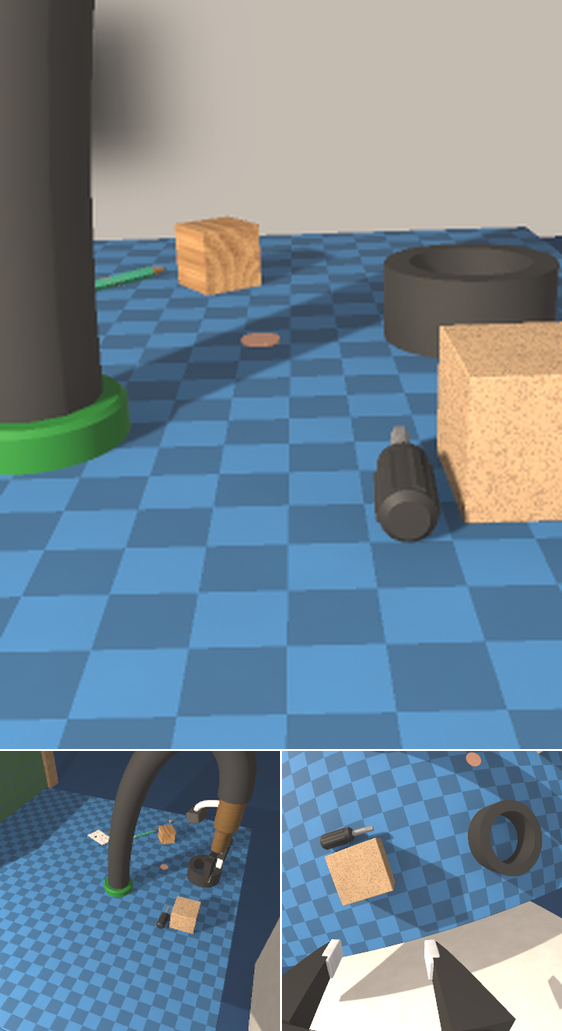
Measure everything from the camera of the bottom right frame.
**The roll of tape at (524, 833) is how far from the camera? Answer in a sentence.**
Measured from the camera, the roll of tape at (524, 833) is 252 mm away.

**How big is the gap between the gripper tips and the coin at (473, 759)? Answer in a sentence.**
From the fingertips, the distance to the coin at (473, 759) comes to 299 mm.

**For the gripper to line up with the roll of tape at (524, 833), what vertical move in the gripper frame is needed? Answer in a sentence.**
The gripper-frame vertical offset from the gripper line to the roll of tape at (524, 833) comes out to 91 mm up.

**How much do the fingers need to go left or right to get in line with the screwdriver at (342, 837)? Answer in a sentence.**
Laterally, the screwdriver at (342, 837) lies away from the gripper tips by 68 mm to the left.

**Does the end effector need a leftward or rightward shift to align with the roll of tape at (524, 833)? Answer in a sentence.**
The roll of tape at (524, 833) is positioned to the gripper's right.

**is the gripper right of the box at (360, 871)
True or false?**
True.

